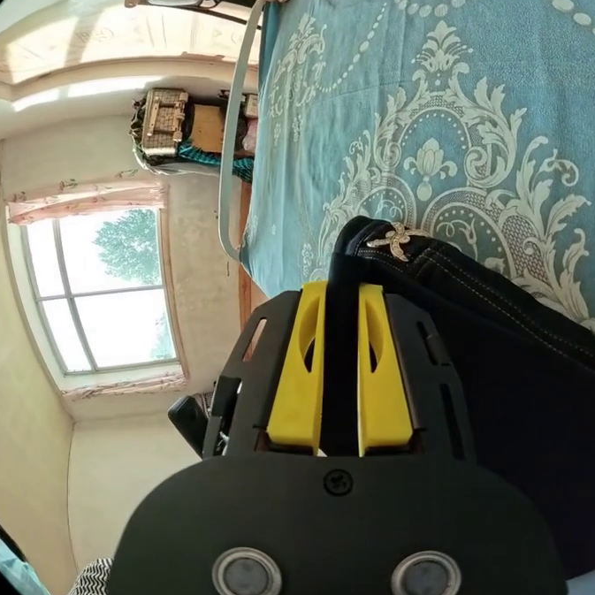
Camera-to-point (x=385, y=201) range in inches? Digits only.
13.6
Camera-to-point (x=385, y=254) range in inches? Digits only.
10.3
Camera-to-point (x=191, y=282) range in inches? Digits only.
159.3
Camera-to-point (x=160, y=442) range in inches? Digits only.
158.9
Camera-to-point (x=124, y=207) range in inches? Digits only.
120.2
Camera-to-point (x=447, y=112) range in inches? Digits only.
8.6
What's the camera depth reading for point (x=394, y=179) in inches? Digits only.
12.6
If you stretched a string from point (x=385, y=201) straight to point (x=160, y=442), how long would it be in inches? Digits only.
217.0
